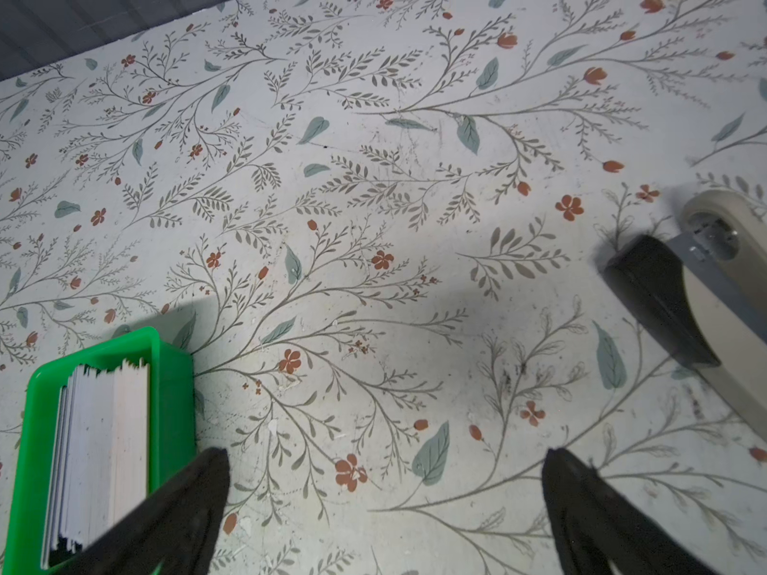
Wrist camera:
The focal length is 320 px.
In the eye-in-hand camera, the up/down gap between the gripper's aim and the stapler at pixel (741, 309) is 0.008 m up.
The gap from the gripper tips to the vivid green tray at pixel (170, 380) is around 0.173 m.
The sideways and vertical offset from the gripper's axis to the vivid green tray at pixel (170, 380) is 0.134 m to the left and 0.056 m down.
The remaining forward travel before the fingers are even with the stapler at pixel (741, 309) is 0.067 m.
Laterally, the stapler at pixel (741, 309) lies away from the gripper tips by 0.169 m to the right.
